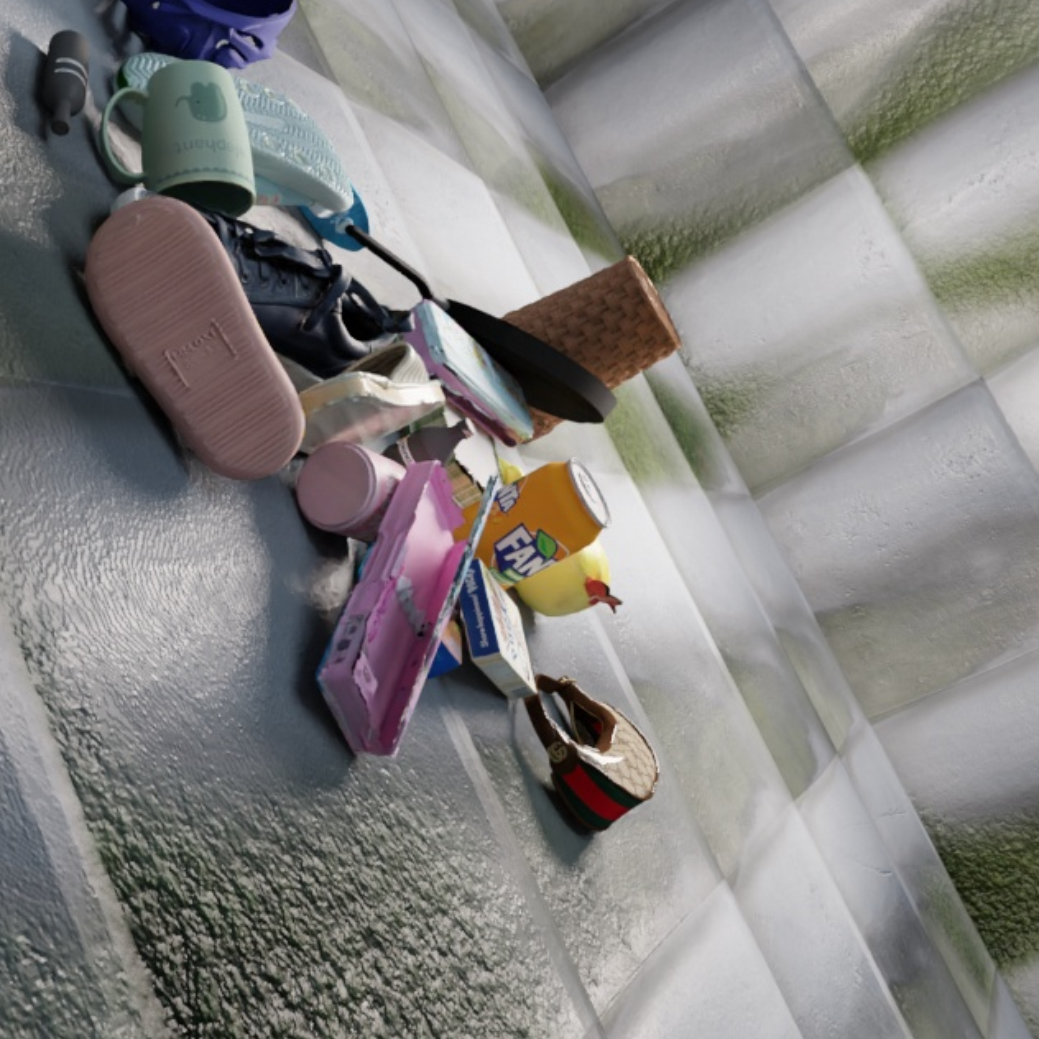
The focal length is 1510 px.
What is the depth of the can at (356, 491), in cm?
112.0
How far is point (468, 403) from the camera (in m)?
1.407
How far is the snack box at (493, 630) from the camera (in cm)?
123.3
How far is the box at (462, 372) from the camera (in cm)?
142.0
